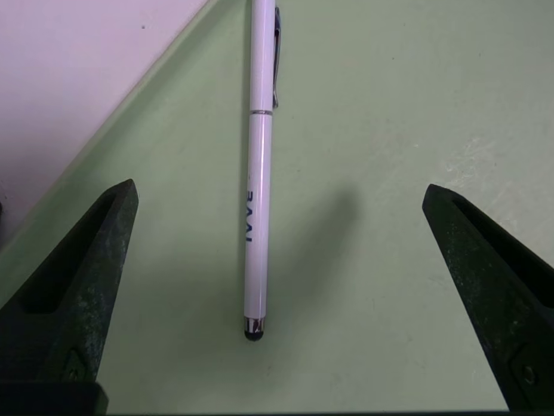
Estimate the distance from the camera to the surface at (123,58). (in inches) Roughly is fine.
6 inches
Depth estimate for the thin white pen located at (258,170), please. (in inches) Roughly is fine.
6 inches
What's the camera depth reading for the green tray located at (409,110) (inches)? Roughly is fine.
6 inches
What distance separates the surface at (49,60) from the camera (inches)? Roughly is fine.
6 inches
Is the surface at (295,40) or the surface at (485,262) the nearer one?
the surface at (485,262)
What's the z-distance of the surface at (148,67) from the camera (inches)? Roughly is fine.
6 inches
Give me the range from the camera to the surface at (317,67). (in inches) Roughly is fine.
6 inches
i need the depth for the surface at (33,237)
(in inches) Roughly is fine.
6 inches
